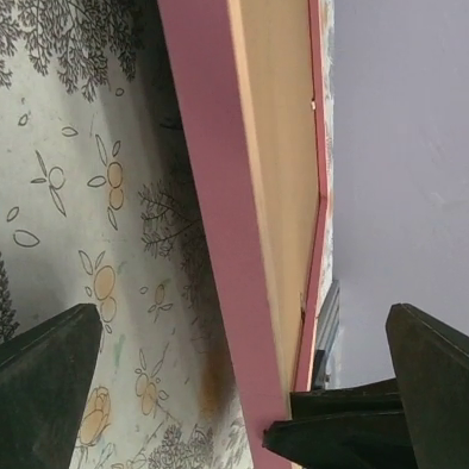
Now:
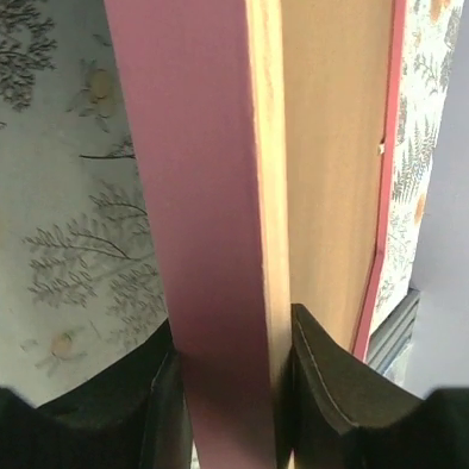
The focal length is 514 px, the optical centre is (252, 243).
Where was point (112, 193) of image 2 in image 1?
[177, 161]
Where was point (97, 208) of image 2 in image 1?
[171, 172]
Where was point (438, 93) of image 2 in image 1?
[328, 100]
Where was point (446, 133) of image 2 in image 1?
[335, 137]
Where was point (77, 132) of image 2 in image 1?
[158, 104]
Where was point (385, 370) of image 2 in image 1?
[328, 354]
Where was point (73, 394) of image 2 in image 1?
on the gripper
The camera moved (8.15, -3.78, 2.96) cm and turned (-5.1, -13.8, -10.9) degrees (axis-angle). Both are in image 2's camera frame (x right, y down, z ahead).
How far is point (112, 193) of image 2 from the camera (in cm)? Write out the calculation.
In image 1: (177, 161)
Lens distortion: small
Without the rotation = (177, 161) rotated by (5.1, 13.8, 10.9) degrees = (322, 112)
Disparity in x = 322 - 112 = 210 px
Pixels from centre = 322 - 252 = 70 px
Depth = (focal length * move right - pixels from centre * move ahead) / disparity = (514 * 8.15 - 70 * 2.96) / 210 = (4189.1 - 207.2) / 210 = 3981.9 / 210 = 19.0 cm
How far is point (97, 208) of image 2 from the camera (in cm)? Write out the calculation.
In image 1: (171, 172)
Lens distortion: small
Without the rotation = (171, 172) rotated by (5.1, 13.8, 10.9) degrees = (314, 123)
Disparity in x = 314 - 97 = 217 px
Pixels from centre = 314 - 252 = 62 px
Depth = (focal length * move right - pixels from centre * move ahead) / disparity = (514 * 8.15 - 62 * 2.96) / 217 = (4189.1 - 183.52) / 217 = 4005.58 / 217 = 18.5 cm
